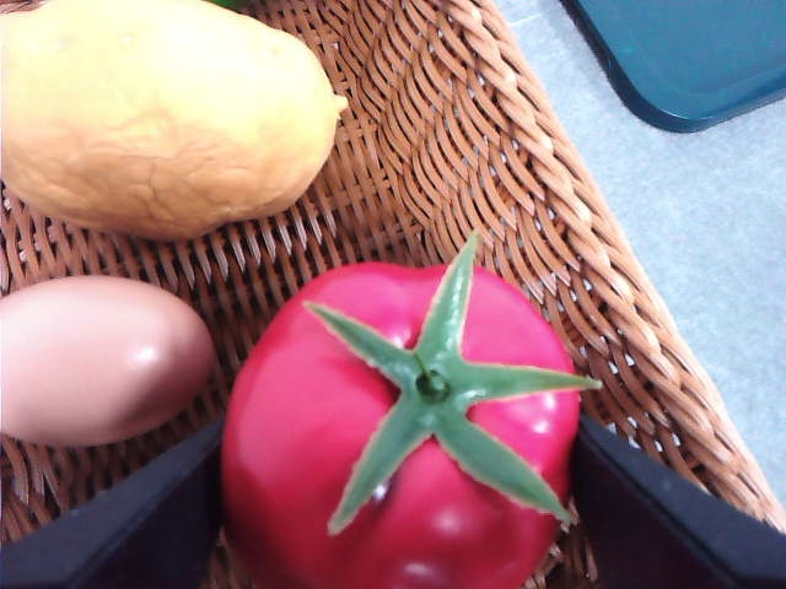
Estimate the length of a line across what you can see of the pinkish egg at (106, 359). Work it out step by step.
Physical size ≈ 4.3 cm
Opposite edges: (106, 276), (106, 443)
Apparent size = 443 - 276 = 167 px
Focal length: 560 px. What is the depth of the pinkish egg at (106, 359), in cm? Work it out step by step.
Depth = focal length · physical size / apparent size = 560 · 4.3 / 167 = 14.4 cm
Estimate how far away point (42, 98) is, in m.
0.135
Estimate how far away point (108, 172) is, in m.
0.139
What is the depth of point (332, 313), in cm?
10.4
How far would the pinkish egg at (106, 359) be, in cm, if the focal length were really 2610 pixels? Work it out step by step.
Depth = focal length · physical size / apparent size = 2610 · 4.3 / 167 = 67.2 cm
